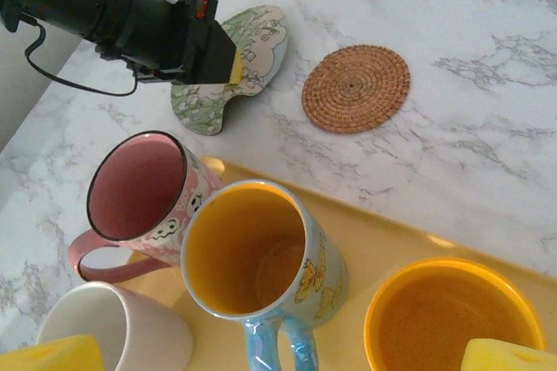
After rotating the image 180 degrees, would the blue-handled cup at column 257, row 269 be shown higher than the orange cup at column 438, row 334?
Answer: No
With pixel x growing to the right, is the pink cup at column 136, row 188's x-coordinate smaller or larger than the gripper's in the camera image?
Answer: Smaller
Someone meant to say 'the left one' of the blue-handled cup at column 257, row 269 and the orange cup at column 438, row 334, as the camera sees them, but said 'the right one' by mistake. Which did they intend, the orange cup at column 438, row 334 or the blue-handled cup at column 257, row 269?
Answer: The blue-handled cup
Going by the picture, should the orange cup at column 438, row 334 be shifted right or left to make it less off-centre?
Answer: Left
